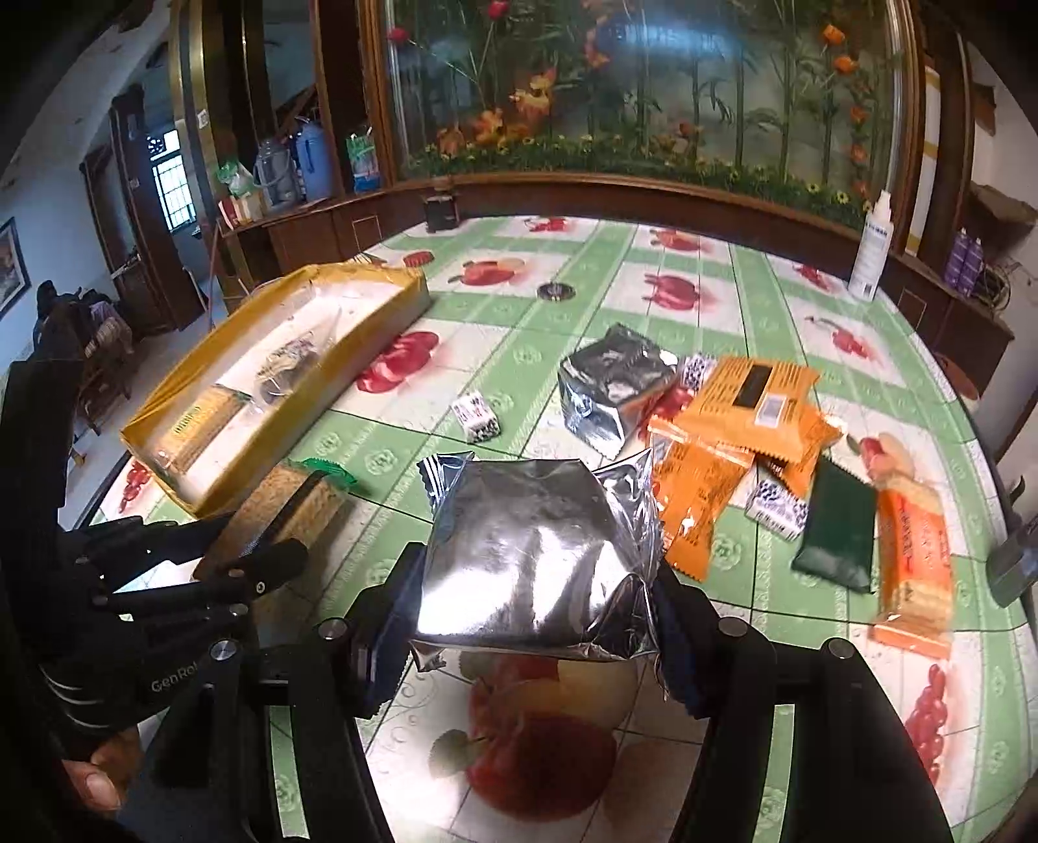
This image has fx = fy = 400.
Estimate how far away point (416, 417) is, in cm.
26.1
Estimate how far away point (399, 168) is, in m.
1.178
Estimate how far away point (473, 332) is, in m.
0.332
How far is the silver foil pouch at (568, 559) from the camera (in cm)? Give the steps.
Physical span ≈ 6.4 cm
Opposite edges: (424, 561), (659, 558)
Span in pixels = sqrt((659 - 424)^2 + (561 - 558)^2) = 235 px
Distance = focal length * physical span / span in pixels = 400 * 6.4 / 235 = 10.9 cm
